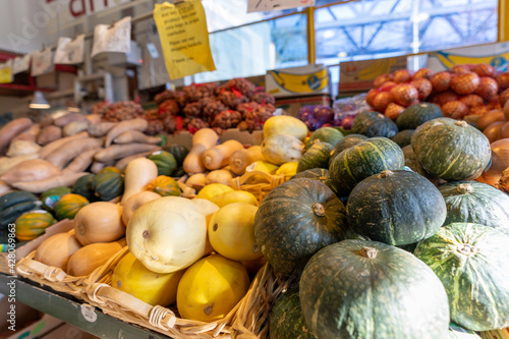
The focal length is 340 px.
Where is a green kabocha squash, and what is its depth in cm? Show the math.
Pixel: (396, 208)
Endpoints: (346, 207), (446, 210)
Size in pixels = sqrt((446 - 346)**2 + (210 - 207)**2) = 100 px
True size ~ 14.5 cm
Depth = focal length * true size / size in pixels = 340 * 14.5 / 100 = 49.3 cm
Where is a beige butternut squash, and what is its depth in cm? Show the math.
Pixel: (138, 176)
Endpoints: (121, 203), (151, 160)
Size in pixels = sqrt((151 - 121)**2 + (203 - 160)**2) = 52 px
True size ~ 16.7 cm
Depth = focal length * true size / size in pixels = 340 * 16.7 / 52 = 109.2 cm
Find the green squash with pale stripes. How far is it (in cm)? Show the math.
Pixel: (372, 294)
Endpoints: (299, 282), (448, 307)
Size in pixels = sqrt((448 - 299)**2 + (307 - 282)**2) = 151 px
True size ~ 18.1 cm
Depth = focal length * true size / size in pixels = 340 * 18.1 / 151 = 40.8 cm
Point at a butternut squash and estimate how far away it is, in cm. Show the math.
Pixel: (93, 257)
Endpoints: (67, 270), (124, 240)
Size in pixels = sqrt((124 - 67)**2 + (270 - 240)**2) = 64 px
True size ~ 14.5 cm
Depth = focal length * true size / size in pixels = 340 * 14.5 / 64 = 77.0 cm
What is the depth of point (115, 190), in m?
1.119
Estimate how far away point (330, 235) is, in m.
0.532
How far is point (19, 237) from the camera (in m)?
0.995
